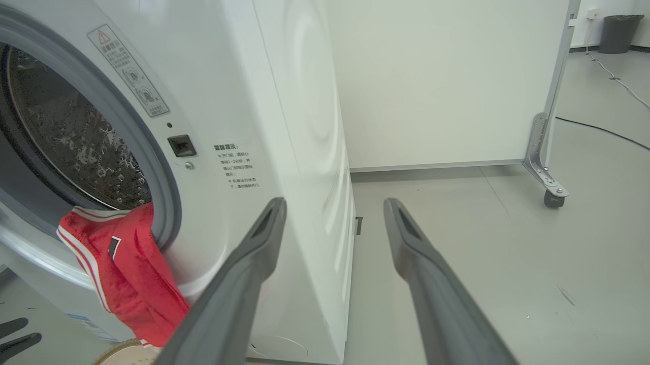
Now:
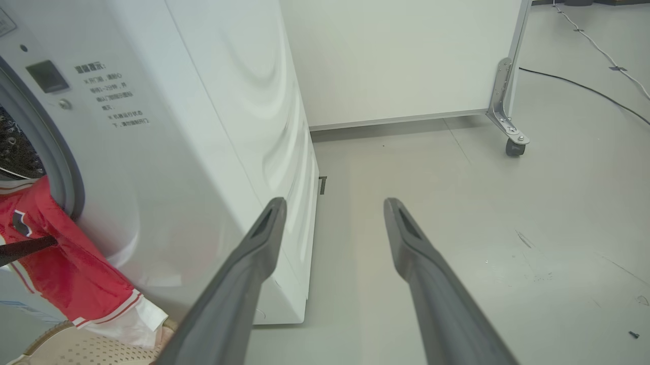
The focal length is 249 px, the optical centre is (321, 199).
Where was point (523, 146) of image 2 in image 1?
[562, 198]
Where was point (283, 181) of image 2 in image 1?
[333, 225]
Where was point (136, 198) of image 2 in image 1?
[228, 240]
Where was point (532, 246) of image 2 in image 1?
[575, 303]
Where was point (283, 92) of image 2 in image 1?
[335, 145]
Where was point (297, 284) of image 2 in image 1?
[339, 323]
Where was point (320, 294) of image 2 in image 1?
[356, 334]
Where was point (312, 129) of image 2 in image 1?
[352, 170]
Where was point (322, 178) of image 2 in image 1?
[358, 218]
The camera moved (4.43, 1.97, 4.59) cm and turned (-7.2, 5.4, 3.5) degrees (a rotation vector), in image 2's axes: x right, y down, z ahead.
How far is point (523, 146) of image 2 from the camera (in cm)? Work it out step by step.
In image 1: (562, 198)
Lens distortion: too large to triangulate
Depth ≈ 70.1 cm
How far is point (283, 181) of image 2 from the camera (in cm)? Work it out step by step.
In image 1: (333, 225)
Lens distortion: small
With the camera's turn undone = (333, 225) rotated by (7.2, -5.4, -3.5) degrees = (310, 194)
Shift in x = 310 - 283 = 27 px
Pixels from centre = 310 - 321 = -11 px
Depth = (focal length · move right - pixels from centre · move ahead) / shift = (249 · 4.43 - (-11) · 4.59) / 27 = (1103.07 - (-50.49)) / 27 = 1153.56 / 27 = 42.7 cm
